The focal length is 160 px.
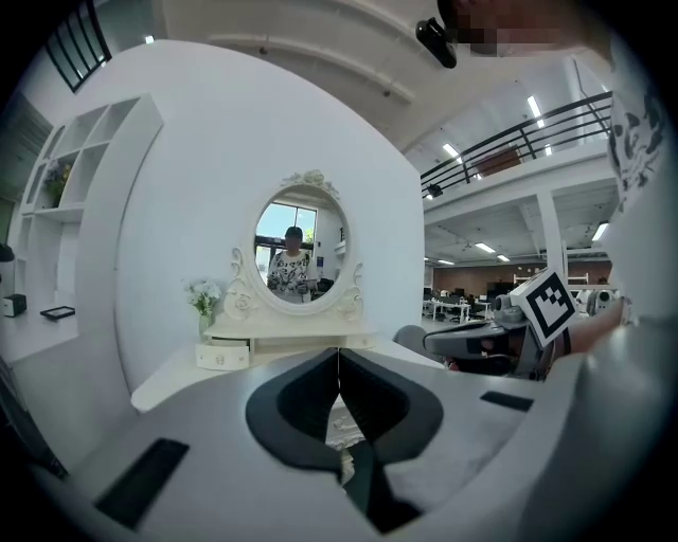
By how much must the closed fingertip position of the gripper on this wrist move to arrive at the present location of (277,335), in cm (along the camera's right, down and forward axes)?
(-23.6, 18.7, 44.9)

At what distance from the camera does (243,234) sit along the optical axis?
611mm

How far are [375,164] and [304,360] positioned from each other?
47.54 inches

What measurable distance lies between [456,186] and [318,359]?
395.1 cm

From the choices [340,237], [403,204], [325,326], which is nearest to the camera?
[325,326]

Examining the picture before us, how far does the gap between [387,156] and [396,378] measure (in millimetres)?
1375

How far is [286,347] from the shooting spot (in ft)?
2.094

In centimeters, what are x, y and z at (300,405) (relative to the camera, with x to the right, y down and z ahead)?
(-1.9, 6.8, 6.5)

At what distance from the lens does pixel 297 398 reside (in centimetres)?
6.5

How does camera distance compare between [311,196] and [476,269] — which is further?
[476,269]

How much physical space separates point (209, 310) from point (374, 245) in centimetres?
87.1

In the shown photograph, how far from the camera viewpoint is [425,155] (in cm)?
352.9

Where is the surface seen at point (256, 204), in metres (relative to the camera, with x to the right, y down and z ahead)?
(-0.356, -0.294, 0.634)

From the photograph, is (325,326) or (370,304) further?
(370,304)

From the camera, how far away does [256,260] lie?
2.155ft

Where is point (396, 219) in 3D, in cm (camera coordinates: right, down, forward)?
(39.8, -34.9, 101.7)

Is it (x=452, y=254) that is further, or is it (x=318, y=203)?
(x=452, y=254)

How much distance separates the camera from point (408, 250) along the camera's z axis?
106.6cm

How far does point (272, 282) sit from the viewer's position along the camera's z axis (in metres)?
0.688

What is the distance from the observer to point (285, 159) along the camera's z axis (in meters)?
0.715

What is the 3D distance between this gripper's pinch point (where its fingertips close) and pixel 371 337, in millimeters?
674

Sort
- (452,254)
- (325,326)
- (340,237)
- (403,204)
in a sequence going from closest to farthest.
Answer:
1. (325,326)
2. (340,237)
3. (403,204)
4. (452,254)

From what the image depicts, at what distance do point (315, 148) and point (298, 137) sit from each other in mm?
121

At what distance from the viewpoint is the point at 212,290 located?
1.625 ft

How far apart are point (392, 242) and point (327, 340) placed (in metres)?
0.699

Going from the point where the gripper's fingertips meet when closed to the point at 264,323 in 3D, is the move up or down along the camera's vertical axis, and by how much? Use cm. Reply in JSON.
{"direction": "down", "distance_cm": 17.6}

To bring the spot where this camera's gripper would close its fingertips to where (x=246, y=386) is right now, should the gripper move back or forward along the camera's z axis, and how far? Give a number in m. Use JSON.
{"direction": "back", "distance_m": 0.053}
